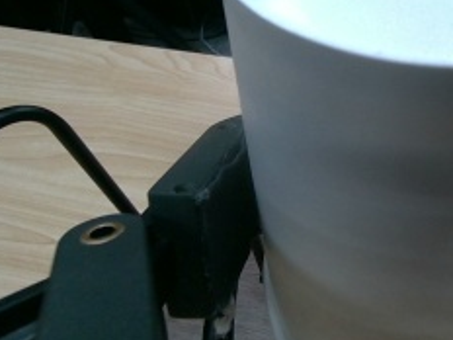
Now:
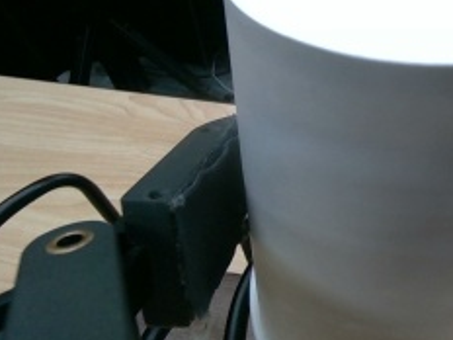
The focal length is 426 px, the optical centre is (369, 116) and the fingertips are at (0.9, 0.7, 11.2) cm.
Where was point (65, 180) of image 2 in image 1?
[29, 114]
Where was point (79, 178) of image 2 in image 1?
[46, 113]
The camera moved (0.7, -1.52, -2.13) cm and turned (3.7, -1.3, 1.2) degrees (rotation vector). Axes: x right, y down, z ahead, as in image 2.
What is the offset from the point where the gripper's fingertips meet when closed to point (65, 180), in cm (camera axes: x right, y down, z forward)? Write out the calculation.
In image 1: (29, 114)
Lens distortion: small
Without the rotation = (29, 114) rotated by (-3.7, 1.3, -1.2) degrees = (44, 148)
Shift in y = 148 - 180 = -32 px
Pixels from centre = 148 - 116 = 32 px
Depth = (focal length · move down - pixels from centre · move ahead) / shift = (426 · (-1.52) - 32 · (-2.13)) / (-32) = (-647.52 - (-68.16)) / (-32) = -579.36 / (-32) = 18.1 cm
Right of the camera ≈ -13.1 cm
Down from the camera ≈ 2.8 cm
Offset = (right, down, depth) - fingertips = (-13.1, 2.8, 18.1) - (0.9, 0.7, 11.2) = (-14.0, 2.1, 6.9) cm
Is that point where the fingertips would close? no
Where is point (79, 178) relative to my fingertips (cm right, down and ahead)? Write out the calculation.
In image 1: (46, 113)
Lens distortion: small
Without the rotation = (46, 113) rotated by (-3.7, 1.3, -1.2) degrees = (61, 147)
Shift in y = 147 - 178 = -31 px
Pixels from centre = 147 - 116 = 31 px
Depth = (focal length · move down - pixels from centre · move ahead) / shift = (426 · (-1.52) - 31 · (-2.13)) / (-31) = (-647.52 - (-66.03)) / (-31) = -581.49 / (-31) = 18.8 cm
Right of the camera ≈ -13.0 cm
Down from the camera ≈ 2.8 cm
Offset = (right, down, depth) - fingertips = (-13.0, 2.8, 18.8) - (0.9, 0.7, 11.2) = (-13.9, 2.1, 7.6) cm
Is that point where the fingertips would close? no
